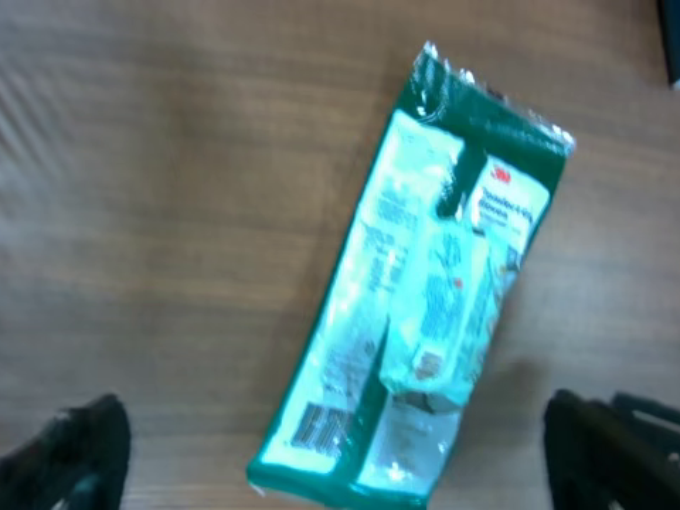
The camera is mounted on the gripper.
the surface at (x=189, y=281) camera range (centimeters)	29
the surface at (x=145, y=133) camera range (centimeters)	28
the surface at (x=367, y=159) camera range (centimeters)	31
the surface at (x=272, y=89) camera range (centimeters)	29
the surface at (x=150, y=44) camera range (centimeters)	27
the surface at (x=486, y=418) camera range (centimeters)	34
the surface at (x=109, y=369) distance to camera (centimeters)	28
